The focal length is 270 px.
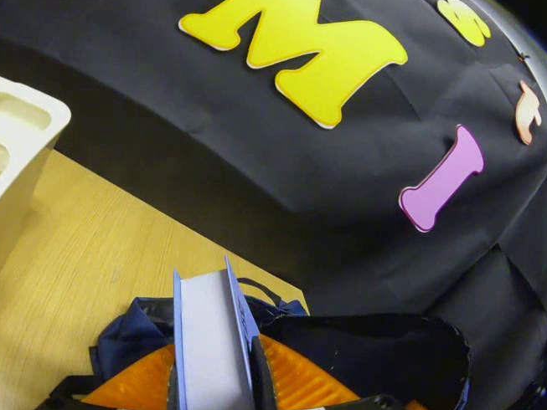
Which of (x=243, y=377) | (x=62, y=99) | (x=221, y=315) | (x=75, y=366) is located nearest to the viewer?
(x=243, y=377)

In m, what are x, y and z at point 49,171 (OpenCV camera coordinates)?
(-0.360, -0.079, 0.320)

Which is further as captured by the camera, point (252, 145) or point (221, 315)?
point (252, 145)

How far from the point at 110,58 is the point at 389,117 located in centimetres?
52.6

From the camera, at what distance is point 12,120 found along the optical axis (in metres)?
0.138

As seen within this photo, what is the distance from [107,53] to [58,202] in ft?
0.991

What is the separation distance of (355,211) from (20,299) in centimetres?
58.9

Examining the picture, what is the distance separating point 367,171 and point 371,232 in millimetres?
164

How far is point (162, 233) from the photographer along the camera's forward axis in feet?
1.468

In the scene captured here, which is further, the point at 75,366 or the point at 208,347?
the point at 75,366

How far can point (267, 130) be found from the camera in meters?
0.456

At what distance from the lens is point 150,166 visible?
0.434 m

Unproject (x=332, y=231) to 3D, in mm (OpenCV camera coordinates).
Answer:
(132, 63, 572)

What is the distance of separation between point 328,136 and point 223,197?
240 millimetres

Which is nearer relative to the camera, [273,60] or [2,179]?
[2,179]

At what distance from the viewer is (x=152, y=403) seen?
0.202 ft

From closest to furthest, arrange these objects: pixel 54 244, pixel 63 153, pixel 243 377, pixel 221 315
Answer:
pixel 243 377
pixel 221 315
pixel 54 244
pixel 63 153

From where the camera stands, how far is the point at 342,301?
0.660m

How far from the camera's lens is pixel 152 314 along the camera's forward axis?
0.239m

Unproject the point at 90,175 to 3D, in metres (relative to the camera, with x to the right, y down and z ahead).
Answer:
(-0.328, -0.073, 0.401)

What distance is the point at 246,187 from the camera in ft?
1.601

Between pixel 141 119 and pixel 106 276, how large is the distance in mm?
294

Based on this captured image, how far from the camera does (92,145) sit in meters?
0.385
